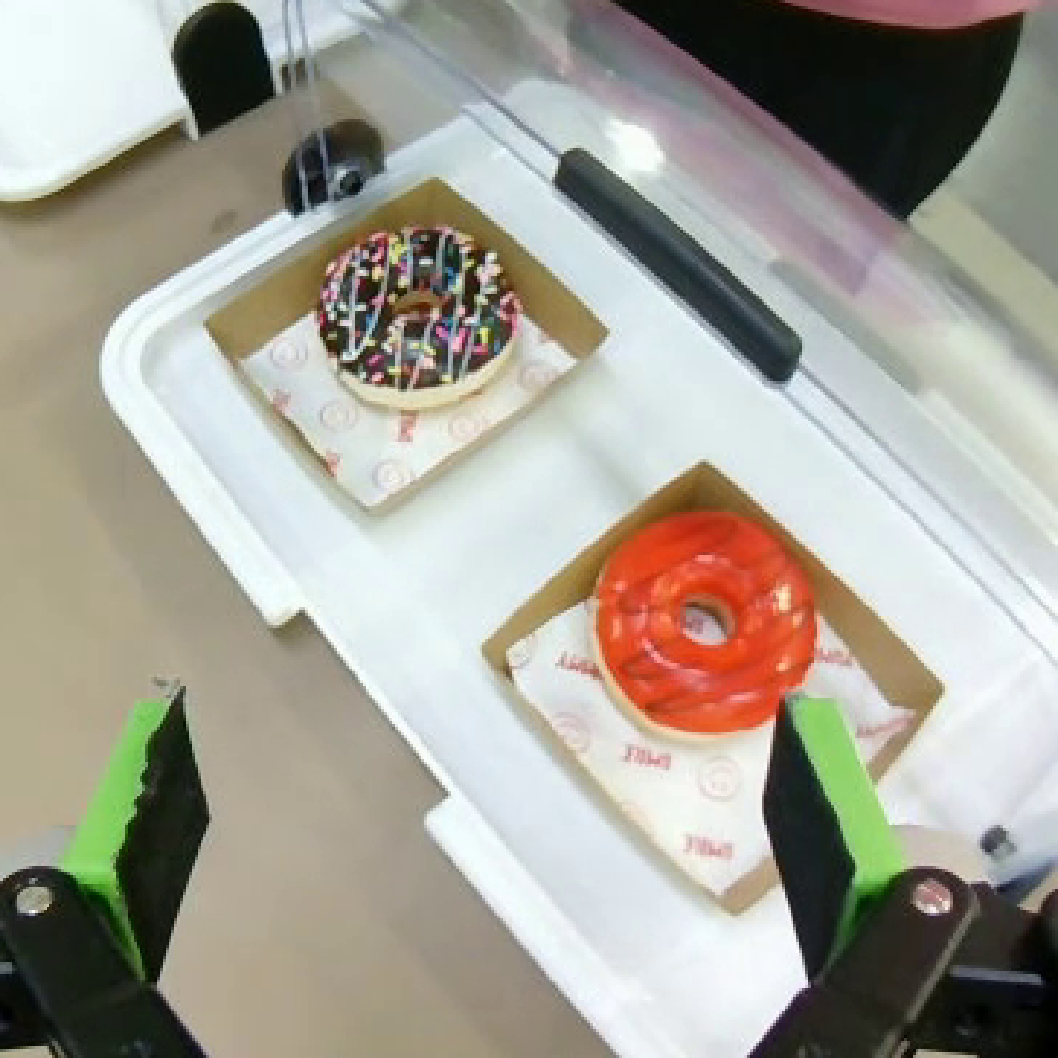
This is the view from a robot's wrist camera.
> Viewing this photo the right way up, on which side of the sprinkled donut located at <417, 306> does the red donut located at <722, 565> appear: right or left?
Right
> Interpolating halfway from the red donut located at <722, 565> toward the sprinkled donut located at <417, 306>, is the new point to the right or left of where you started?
Left
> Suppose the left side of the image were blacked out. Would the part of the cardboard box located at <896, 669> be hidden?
No
